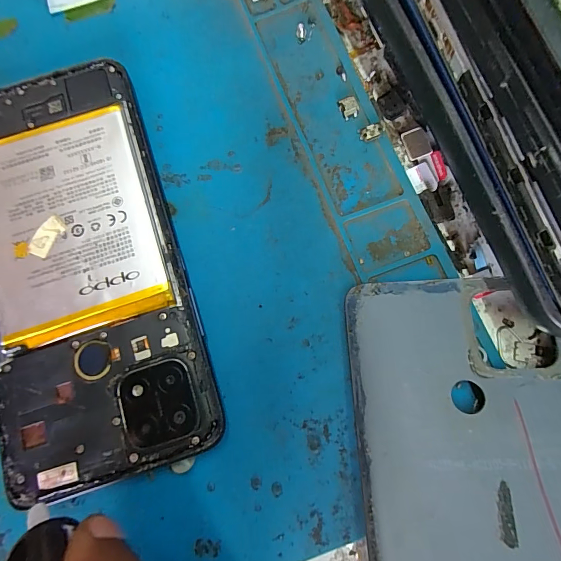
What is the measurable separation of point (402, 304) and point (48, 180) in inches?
5.57

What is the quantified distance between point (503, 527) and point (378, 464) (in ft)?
0.124

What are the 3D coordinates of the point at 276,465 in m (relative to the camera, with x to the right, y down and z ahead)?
(-0.002, 0.062, 0.119)

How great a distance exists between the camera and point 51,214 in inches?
5.20

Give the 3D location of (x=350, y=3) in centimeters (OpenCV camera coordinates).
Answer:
(3.2, -12.7, 16.2)

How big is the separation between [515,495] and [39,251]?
177mm

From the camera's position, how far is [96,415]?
116 millimetres

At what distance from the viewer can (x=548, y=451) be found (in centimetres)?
11.0

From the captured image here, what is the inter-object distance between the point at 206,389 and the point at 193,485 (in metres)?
0.033

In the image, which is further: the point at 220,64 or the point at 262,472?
the point at 220,64

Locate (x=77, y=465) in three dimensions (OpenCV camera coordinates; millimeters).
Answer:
(-66, 60, 112)

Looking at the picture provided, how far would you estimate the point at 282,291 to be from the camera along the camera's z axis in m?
0.132

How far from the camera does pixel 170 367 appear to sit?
0.118m

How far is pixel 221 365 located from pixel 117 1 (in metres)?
0.177

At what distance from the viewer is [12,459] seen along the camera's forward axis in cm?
11.3

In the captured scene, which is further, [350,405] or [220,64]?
[220,64]

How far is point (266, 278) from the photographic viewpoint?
133mm

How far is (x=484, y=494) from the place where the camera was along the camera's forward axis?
0.108 metres

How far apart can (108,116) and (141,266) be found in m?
0.066

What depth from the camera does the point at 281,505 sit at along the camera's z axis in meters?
0.117

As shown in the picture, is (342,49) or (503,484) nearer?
(503,484)
